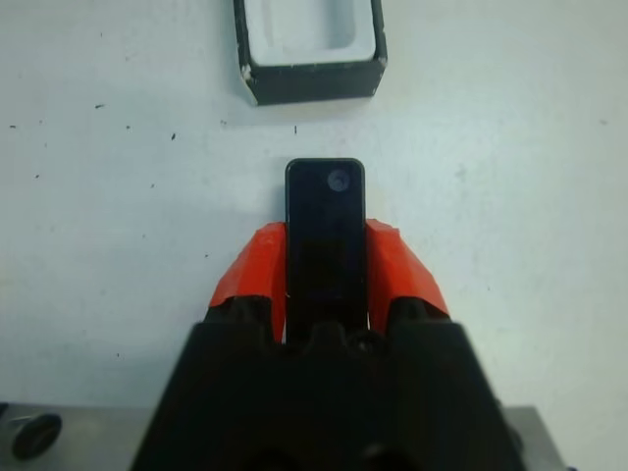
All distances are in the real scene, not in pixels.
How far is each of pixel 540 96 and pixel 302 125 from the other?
0.357 feet

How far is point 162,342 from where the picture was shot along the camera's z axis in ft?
0.396

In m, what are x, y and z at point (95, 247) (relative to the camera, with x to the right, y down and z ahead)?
(-0.092, -0.003, 0.118)

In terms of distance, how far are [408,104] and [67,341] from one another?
17.4 centimetres

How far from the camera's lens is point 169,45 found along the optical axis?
0.120 meters

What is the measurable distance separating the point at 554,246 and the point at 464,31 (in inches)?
4.14

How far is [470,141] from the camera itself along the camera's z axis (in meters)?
0.130

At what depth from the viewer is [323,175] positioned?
4.35 inches

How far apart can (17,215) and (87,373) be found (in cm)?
7.0

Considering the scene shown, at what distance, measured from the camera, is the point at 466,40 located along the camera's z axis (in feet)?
0.425

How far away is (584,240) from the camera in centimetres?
13.4

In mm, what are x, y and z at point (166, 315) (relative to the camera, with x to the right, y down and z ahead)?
(-65, 25, 121)

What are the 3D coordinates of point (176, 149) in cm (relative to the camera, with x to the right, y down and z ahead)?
(-6.1, -4.3, 12.1)

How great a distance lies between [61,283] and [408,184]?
150mm

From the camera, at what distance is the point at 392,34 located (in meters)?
0.127

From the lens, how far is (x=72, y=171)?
11.7 centimetres

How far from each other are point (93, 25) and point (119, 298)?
113mm

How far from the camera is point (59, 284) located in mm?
117
